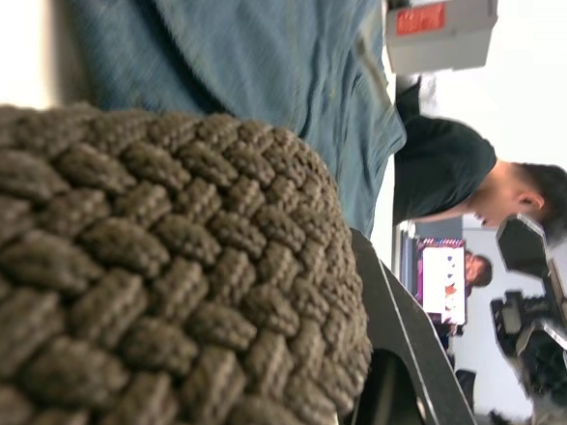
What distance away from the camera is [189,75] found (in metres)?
0.129

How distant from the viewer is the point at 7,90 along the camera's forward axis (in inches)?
3.61

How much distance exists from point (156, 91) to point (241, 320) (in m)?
0.092

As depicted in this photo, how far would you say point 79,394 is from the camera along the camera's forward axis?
42 mm

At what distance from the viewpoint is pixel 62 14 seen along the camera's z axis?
0.103m

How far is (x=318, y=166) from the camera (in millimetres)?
68

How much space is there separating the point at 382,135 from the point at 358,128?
82mm

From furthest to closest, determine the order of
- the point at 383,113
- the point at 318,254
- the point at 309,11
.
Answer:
1. the point at 383,113
2. the point at 309,11
3. the point at 318,254

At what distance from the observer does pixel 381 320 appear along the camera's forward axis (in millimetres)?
65

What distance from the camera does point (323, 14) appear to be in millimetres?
247

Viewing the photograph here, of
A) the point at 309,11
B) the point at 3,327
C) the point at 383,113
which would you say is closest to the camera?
the point at 3,327

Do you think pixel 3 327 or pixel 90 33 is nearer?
pixel 3 327

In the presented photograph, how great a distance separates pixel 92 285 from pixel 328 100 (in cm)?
23.9

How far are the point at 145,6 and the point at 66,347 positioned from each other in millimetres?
103

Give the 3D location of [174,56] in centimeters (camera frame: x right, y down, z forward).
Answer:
(-3.5, -5.0, 12.2)

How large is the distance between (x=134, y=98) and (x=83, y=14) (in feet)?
0.080

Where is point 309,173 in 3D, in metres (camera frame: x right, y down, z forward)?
(0.004, -0.007, 0.067)

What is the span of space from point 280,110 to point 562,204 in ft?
3.161

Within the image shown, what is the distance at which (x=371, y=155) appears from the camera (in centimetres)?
37.5

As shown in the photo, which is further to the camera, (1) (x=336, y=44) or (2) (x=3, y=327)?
(1) (x=336, y=44)

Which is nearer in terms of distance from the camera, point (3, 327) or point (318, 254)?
point (3, 327)

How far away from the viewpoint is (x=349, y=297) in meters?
0.062

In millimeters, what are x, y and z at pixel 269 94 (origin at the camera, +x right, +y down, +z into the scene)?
(-7, -58, 187)
